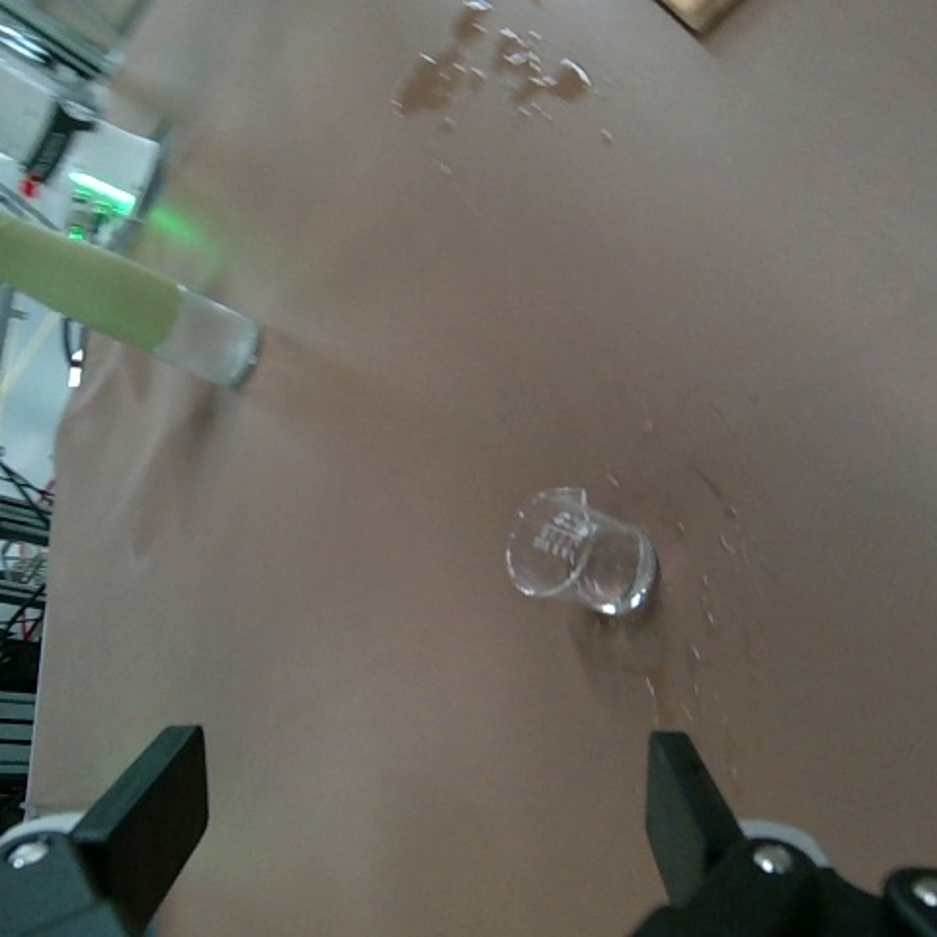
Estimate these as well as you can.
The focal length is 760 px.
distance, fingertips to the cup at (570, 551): 24.0 cm
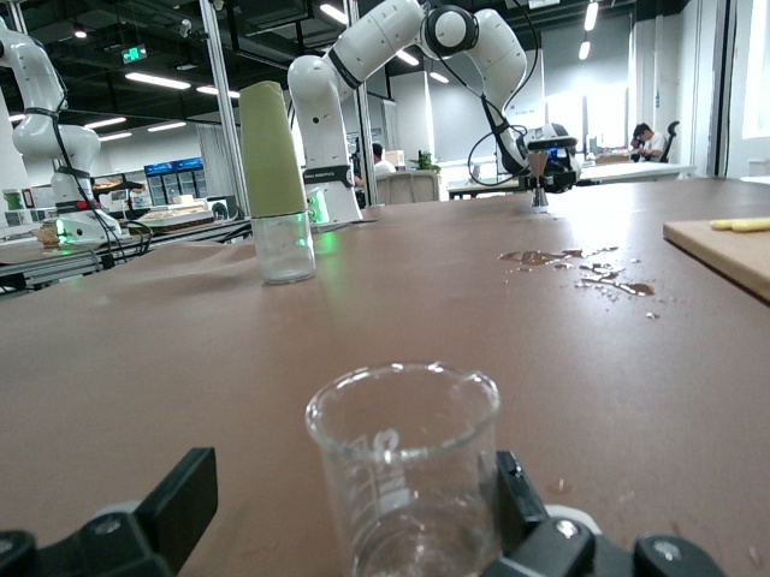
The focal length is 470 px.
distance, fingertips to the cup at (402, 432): 2.2 cm
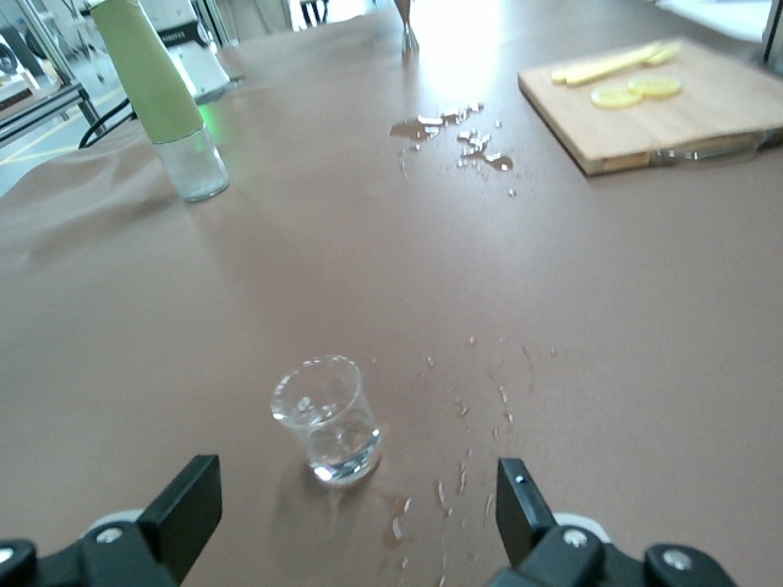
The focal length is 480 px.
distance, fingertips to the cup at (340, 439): 8.6 cm
